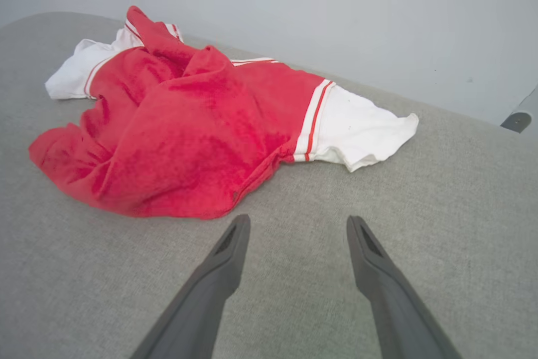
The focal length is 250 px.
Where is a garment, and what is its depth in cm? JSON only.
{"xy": [199, 118], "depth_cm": 20.5}
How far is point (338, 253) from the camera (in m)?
0.21
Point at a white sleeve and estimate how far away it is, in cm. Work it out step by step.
Position in the image: (363, 132)
Opposite edges: (320, 121), (400, 146)
Size in pixels = sqrt((400 - 320)^2 + (146 - 121)^2) = 84 px
Physical size ≈ 9.0 cm
Depth = focal length * physical size / size in pixels = 250 * 9.0 / 84 = 26.8 cm
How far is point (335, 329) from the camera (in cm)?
17.9
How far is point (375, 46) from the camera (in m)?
0.46
